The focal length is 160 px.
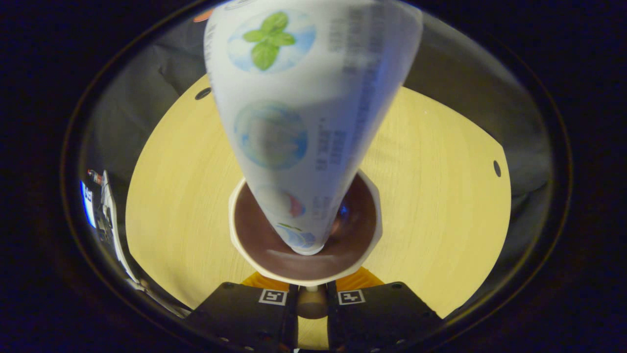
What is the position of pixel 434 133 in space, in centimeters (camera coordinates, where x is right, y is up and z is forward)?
(24.1, 11.0, 23.4)

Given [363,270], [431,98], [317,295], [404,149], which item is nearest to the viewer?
[317,295]

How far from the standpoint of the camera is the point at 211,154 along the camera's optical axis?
223mm

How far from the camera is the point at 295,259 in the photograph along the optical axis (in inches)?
3.28

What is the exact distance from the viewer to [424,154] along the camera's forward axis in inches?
8.78

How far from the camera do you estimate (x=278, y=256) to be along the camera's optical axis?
0.262ft

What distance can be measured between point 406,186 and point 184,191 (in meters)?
0.372

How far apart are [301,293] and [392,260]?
17.3cm

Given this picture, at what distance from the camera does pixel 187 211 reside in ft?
0.649

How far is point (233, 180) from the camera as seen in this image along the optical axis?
212 mm

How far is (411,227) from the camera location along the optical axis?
0.193 metres

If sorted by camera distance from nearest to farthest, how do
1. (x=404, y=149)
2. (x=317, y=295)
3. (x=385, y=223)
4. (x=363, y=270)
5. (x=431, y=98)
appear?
(x=317, y=295) < (x=363, y=270) < (x=385, y=223) < (x=404, y=149) < (x=431, y=98)

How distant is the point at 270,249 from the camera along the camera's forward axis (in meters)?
0.080

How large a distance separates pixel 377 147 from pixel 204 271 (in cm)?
37.6

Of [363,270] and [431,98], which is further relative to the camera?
[431,98]

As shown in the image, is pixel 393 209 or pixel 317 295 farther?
pixel 393 209

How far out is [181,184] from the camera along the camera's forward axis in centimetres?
20.9

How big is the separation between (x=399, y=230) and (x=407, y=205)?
4.3cm

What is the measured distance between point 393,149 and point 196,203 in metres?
0.335

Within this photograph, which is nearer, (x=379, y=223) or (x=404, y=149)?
(x=379, y=223)

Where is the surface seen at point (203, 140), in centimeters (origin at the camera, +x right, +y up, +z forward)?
(-21.1, 8.7, 23.0)

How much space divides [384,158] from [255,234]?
0.211 meters

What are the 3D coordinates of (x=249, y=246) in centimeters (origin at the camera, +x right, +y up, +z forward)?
(-3.3, -3.8, 6.9)
